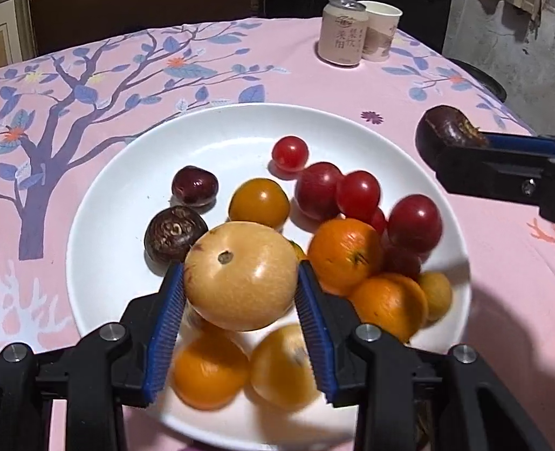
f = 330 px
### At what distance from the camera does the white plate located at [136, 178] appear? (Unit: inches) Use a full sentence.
In camera coordinates, the white plate located at [136, 178] has a depth of 8.9 in.

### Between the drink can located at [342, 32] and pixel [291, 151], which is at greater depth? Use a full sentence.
Of the drink can located at [342, 32] and pixel [291, 151], the more distant from the viewpoint is the drink can located at [342, 32].

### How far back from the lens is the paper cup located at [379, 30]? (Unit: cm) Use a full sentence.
Along the camera's viewing axis, the paper cup located at [379, 30] is 41.0 cm out.

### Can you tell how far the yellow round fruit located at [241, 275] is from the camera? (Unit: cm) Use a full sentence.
In this image, the depth of the yellow round fruit located at [241, 275] is roughly 10.4 cm.

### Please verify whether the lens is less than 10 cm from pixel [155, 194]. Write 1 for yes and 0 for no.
0

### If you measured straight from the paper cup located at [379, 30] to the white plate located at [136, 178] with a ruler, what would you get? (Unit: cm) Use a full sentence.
The segment joining the paper cup located at [379, 30] and the white plate located at [136, 178] has a length of 40.3 cm.

